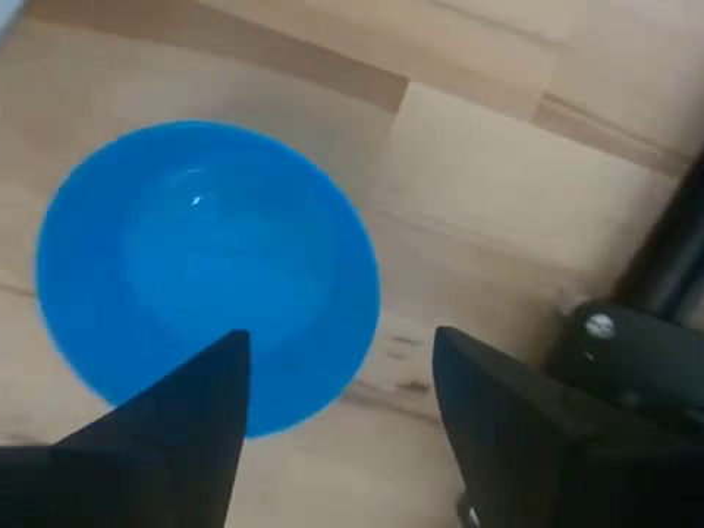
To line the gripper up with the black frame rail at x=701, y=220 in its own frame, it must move 0.9 cm up.
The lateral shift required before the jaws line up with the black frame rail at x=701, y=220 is 14.6 cm to the right.
